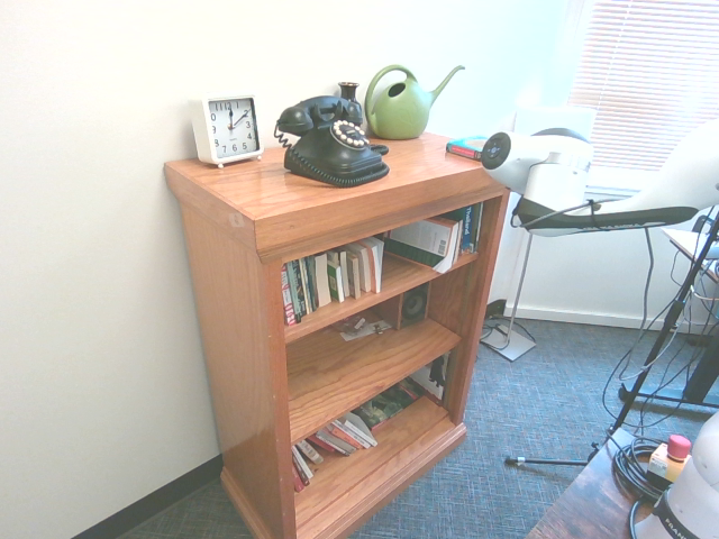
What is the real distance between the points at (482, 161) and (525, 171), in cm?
7.6
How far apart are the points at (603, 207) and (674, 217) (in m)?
0.092
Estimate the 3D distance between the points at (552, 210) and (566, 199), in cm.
2.9
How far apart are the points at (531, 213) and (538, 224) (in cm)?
2.0
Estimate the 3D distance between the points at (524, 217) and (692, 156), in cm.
24.4
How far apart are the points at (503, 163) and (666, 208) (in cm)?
25.3
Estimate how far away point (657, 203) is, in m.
0.624
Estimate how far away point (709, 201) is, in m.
0.598
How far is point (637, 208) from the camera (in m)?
0.645
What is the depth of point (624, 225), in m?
0.672
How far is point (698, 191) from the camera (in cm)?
59.0
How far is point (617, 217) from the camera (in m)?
0.666
